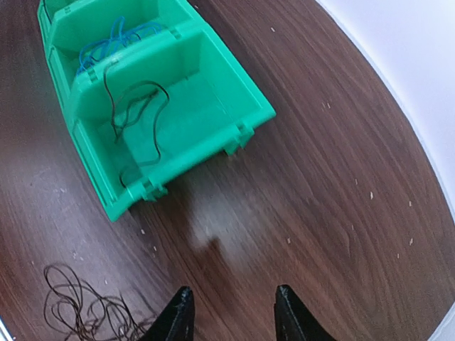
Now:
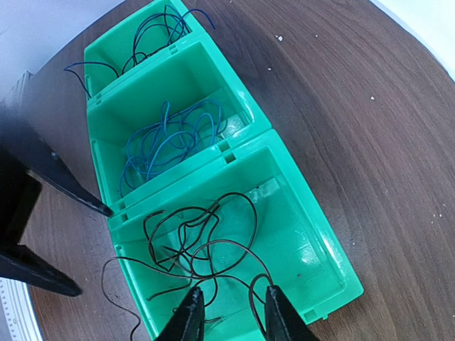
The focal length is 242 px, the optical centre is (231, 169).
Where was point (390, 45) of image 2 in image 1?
[291, 0]
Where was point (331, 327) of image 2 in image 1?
[256, 184]
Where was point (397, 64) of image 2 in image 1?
[294, 11]
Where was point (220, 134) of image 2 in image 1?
hidden
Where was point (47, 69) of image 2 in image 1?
out of view
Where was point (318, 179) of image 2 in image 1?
hidden
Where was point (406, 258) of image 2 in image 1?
[305, 132]
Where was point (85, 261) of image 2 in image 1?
[30, 165]
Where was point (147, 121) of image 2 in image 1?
[98, 37]
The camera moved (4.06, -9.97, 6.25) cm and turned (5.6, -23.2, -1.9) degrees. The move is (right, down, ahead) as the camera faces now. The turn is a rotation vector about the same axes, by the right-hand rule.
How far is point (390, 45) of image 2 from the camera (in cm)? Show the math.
In image 1: (291, 0)
Lens distortion: too large to triangulate
Depth ≈ 23.7 cm
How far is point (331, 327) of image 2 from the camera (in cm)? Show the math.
In image 1: (256, 184)
Lens distortion: too large to triangulate
Depth ≈ 17.4 cm
